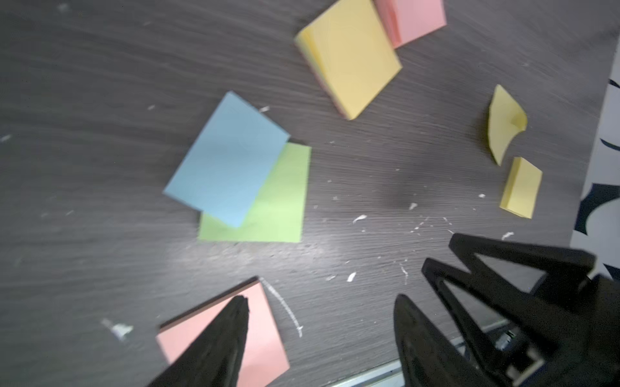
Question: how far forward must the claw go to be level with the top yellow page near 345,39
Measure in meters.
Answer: roughly 0.146 meters

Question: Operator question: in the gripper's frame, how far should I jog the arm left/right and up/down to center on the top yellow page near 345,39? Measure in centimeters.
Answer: right by 2.4 centimeters, up by 10.8 centimeters

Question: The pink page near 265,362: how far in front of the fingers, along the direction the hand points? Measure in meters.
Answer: roughly 0.038 meters

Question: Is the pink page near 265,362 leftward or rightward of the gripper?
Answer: left

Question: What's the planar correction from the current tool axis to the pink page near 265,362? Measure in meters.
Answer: left by 0.042 meters, down by 0.118 meters

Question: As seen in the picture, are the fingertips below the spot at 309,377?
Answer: no

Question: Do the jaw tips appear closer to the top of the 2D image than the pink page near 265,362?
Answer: yes

